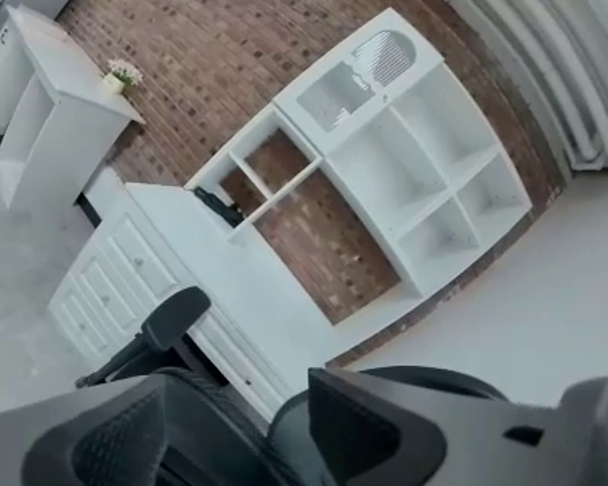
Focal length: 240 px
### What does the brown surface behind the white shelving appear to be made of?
It appears to be made of brick or a brick-patterned covering.

### How far are pixel (342, 108) and the chair at (169, 318) from each other? I need it in inches. Round it.
36 inches

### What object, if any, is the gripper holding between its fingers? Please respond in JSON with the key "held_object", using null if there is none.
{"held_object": null}

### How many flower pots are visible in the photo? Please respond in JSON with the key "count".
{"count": 1}

### What's the camera's distance to the chair at (169, 318)? I need it in inches. Round it.
18 inches

